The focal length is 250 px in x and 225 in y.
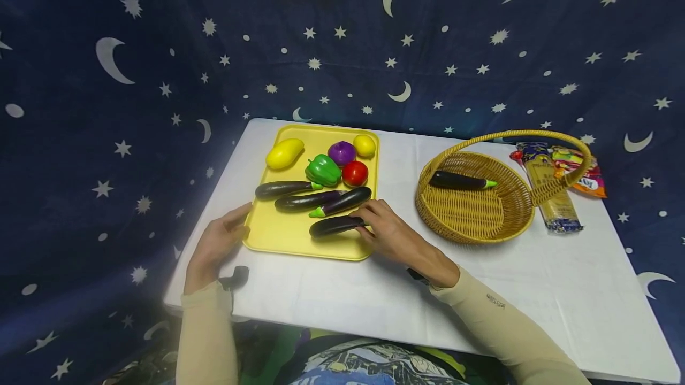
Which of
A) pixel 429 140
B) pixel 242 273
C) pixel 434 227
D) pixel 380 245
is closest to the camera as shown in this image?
pixel 380 245

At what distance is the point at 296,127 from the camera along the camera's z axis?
741mm

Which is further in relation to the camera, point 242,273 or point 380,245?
point 242,273

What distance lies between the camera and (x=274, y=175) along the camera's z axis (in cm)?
68.3

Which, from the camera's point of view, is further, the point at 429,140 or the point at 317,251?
the point at 429,140

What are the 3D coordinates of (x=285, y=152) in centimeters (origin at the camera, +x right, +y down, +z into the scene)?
(-14.7, -11.9, 66.5)

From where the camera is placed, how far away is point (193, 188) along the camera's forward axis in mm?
560

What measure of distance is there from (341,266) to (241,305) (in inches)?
8.67

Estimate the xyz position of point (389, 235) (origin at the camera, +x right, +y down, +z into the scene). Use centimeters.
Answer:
(8.0, 7.7, 40.9)

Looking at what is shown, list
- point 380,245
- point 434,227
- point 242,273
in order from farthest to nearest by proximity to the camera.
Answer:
point 434,227, point 242,273, point 380,245

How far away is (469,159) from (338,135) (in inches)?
14.26

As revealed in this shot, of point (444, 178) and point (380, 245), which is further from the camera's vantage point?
point (444, 178)

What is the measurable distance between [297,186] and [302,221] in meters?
0.102

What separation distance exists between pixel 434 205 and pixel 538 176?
29.8cm

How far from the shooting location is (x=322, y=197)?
0.609 metres

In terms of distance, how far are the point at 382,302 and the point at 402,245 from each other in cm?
18.8

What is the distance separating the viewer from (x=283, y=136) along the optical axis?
2.435 ft

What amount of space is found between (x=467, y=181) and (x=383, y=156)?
0.232m

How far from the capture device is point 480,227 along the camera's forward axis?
60.4cm

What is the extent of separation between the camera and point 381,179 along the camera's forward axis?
2.209 ft

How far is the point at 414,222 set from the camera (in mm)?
608

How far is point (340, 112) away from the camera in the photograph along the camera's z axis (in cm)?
77.4

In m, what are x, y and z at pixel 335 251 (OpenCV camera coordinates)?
(-0.012, 0.147, 0.563)
